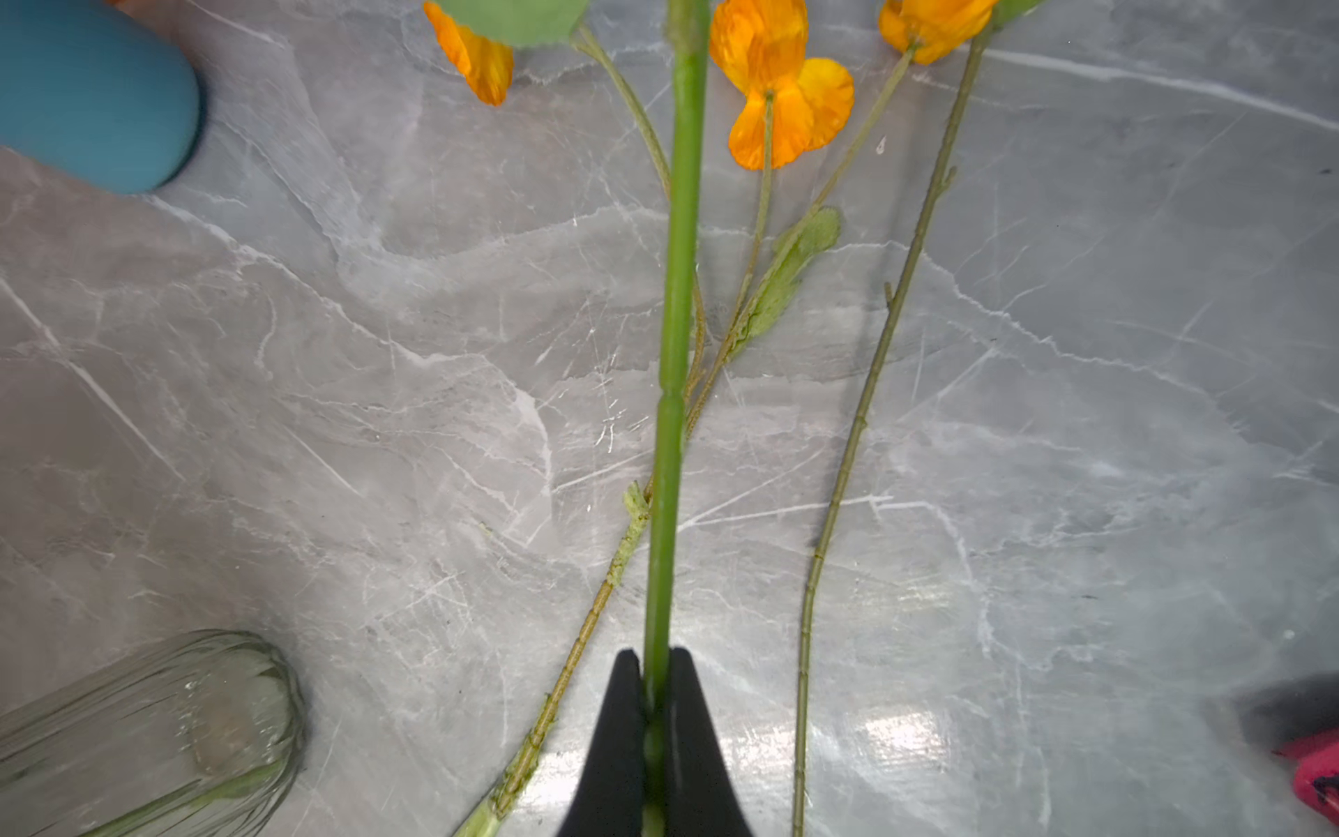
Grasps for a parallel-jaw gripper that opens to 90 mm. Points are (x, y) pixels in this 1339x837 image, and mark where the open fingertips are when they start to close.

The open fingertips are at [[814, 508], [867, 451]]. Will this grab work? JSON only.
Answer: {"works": false, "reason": "slips"}

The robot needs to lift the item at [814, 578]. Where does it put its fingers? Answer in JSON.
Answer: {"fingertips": [[805, 496], [862, 513]]}

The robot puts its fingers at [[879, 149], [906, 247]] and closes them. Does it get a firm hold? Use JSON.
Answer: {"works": false, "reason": "slips"}

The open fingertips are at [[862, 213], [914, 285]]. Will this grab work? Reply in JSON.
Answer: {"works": false, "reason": "misses"}

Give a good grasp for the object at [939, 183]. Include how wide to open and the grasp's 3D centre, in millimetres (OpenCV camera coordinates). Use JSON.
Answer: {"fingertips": [[895, 189], [969, 199]], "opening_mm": 30, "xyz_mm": [121, -85, 204]}

